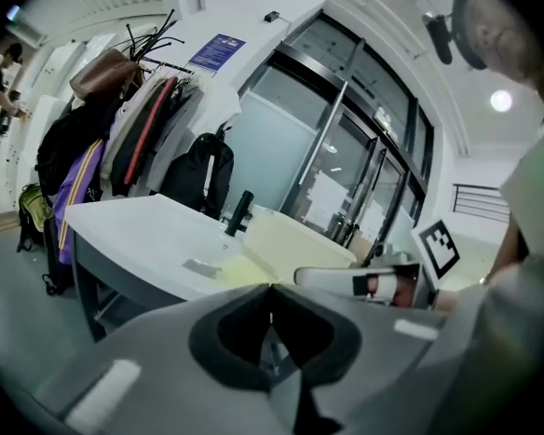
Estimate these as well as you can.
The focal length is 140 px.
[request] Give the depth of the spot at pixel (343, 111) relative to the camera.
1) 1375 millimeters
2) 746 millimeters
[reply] 1
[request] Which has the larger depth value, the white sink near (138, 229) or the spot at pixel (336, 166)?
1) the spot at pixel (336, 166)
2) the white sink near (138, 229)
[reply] 1
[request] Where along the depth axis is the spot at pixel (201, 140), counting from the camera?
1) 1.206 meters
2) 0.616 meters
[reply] 2
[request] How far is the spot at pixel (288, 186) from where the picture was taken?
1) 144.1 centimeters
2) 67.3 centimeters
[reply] 1
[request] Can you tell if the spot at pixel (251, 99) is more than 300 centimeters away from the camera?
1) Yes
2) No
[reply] 2
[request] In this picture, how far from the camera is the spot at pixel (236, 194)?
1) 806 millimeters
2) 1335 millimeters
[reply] 2
